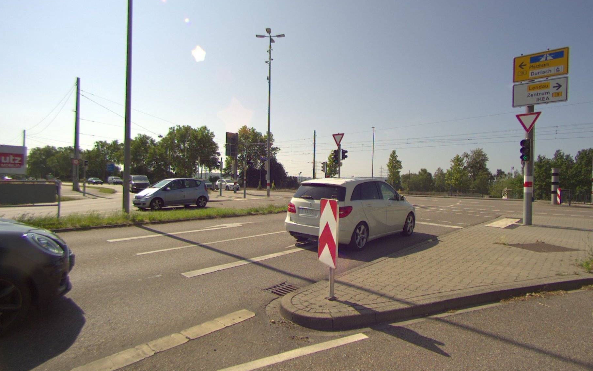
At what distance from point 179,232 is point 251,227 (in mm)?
2045

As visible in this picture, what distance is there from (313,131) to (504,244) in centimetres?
6257

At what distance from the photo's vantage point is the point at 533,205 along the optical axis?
1948 cm

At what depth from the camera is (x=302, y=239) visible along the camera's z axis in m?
7.69

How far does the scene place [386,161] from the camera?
2435 inches

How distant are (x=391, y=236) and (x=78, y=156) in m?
38.2

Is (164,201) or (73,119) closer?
(164,201)

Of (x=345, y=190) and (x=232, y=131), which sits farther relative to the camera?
(x=232, y=131)

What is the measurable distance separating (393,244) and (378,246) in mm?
438

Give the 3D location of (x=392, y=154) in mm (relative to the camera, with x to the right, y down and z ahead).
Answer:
(18226, -5681, 60817)

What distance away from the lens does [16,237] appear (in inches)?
120

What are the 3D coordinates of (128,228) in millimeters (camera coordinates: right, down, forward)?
(-4588, 1126, 8780)

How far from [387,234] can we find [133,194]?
28.1 metres

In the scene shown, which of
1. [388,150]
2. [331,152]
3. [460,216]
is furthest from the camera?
[331,152]

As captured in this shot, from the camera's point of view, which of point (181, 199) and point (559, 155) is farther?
point (559, 155)

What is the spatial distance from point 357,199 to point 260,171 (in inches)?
2779

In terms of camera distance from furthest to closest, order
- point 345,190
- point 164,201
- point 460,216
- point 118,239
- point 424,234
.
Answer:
point 164,201 → point 460,216 → point 424,234 → point 118,239 → point 345,190

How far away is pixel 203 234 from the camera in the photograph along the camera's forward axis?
8.11 metres

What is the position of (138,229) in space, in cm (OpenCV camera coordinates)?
(-428, 114, 871)

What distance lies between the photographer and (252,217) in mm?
11396

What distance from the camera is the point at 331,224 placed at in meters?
3.96

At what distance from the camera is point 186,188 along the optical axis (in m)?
17.3

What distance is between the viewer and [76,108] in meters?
35.1
